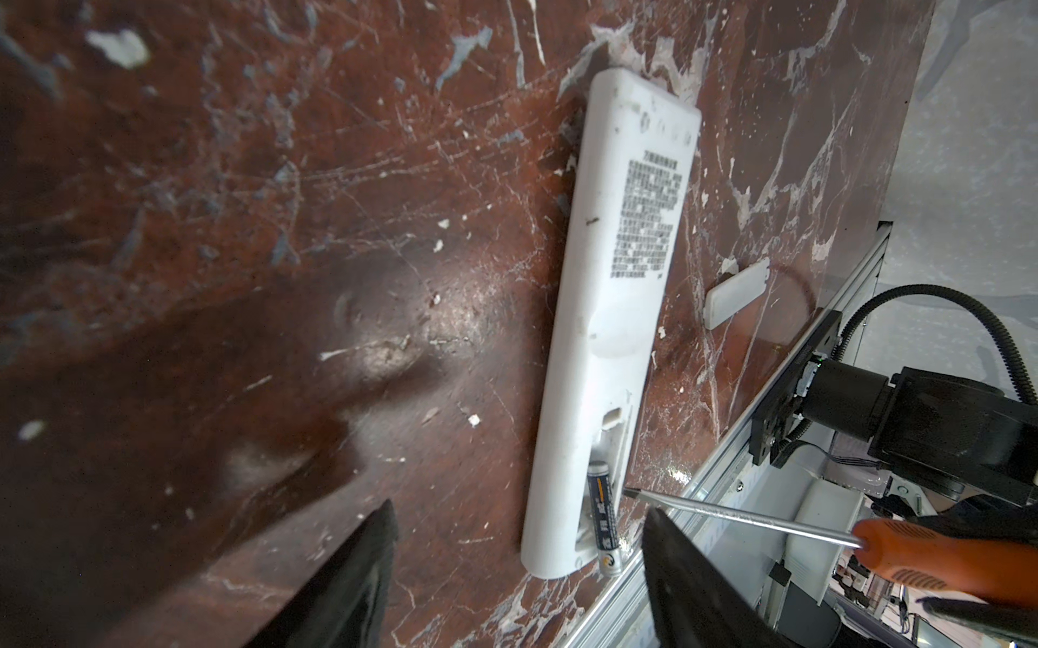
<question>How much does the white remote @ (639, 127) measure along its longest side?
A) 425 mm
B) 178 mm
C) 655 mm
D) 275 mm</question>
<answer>B)</answer>
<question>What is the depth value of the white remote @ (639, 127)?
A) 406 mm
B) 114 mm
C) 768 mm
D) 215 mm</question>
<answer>B)</answer>
